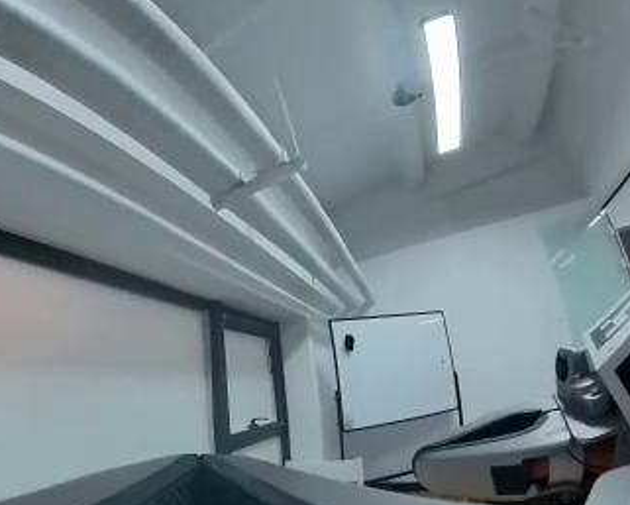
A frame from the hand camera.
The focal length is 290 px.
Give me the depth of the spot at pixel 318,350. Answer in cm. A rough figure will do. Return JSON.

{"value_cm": 248}

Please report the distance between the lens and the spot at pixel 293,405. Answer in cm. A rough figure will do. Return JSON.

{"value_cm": 220}

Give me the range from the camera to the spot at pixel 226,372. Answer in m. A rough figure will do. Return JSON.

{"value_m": 1.57}

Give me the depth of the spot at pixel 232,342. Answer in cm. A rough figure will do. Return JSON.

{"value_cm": 182}

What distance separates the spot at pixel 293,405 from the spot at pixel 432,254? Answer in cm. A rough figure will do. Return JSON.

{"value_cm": 223}

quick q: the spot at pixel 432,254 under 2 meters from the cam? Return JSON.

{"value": false}

